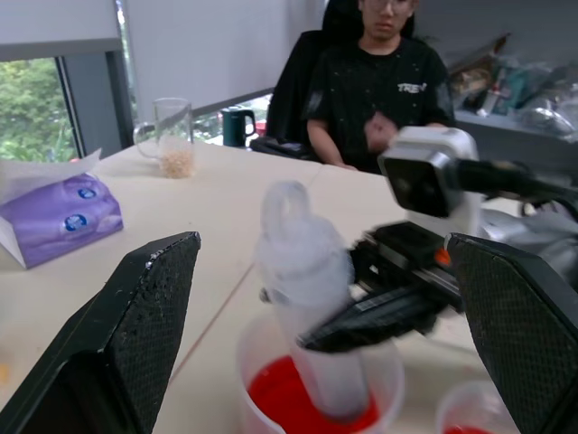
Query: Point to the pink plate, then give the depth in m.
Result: Not in view.
Query: Is the spot at (x=440, y=278) out past 0.3 meters from the camera?
Result: No.
Query: Point to the syringe.
Result: (x=308, y=288)
Query: Find a person and give the pixel.
Result: (x=378, y=71)
